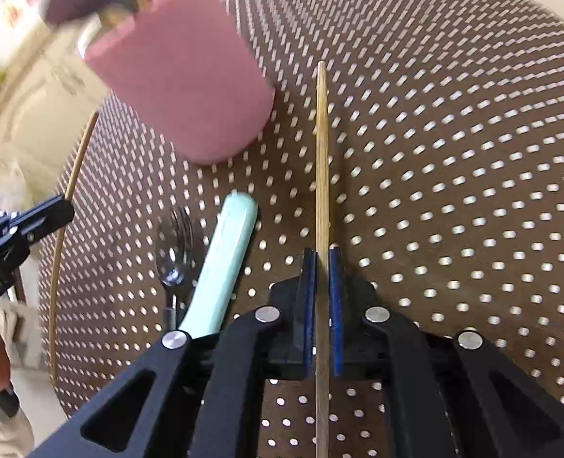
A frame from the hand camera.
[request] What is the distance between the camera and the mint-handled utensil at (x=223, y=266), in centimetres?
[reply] 14.7 cm.
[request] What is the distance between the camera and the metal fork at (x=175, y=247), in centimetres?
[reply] 17.0 cm.
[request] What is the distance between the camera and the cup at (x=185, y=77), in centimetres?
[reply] 12.2 cm.
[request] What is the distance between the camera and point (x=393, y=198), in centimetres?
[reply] 13.2 cm.
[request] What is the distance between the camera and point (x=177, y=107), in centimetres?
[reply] 13.5 cm.
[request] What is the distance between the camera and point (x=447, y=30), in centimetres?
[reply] 14.4 cm.
